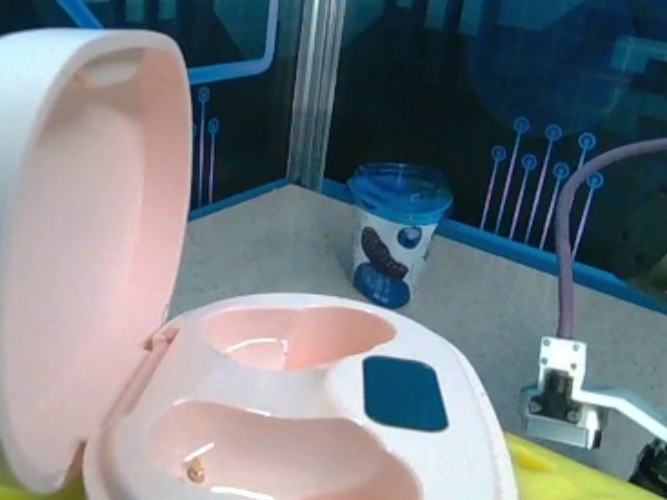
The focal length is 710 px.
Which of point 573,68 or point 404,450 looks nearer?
point 404,450

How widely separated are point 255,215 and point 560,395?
1.650 feet

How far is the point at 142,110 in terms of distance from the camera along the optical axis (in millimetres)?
83

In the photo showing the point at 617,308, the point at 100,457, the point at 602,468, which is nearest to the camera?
the point at 100,457

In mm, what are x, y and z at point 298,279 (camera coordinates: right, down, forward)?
(-34, 27, 676)

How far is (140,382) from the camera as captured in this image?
0.240 feet

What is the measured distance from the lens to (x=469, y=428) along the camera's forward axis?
71 millimetres

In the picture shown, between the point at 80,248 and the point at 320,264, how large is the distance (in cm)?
63.5

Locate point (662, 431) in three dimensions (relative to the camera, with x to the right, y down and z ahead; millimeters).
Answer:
(154, 85, 345)

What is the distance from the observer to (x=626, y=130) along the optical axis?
2.444 ft

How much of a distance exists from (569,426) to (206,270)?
400 mm

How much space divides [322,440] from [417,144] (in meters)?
0.832

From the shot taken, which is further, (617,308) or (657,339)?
(617,308)

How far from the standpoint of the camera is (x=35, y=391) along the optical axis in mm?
62

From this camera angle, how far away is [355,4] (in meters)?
0.865

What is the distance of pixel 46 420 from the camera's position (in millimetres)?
61

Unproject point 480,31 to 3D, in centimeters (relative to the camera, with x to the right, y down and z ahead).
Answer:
(16.5, -24.6, 79.3)

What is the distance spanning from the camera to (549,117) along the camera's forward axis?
0.783m

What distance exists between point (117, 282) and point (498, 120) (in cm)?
77.3

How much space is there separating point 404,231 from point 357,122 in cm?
34.8

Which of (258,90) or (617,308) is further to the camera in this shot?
(258,90)

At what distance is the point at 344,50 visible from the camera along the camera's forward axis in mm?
893

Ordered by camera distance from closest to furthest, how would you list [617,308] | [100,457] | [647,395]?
1. [100,457]
2. [647,395]
3. [617,308]
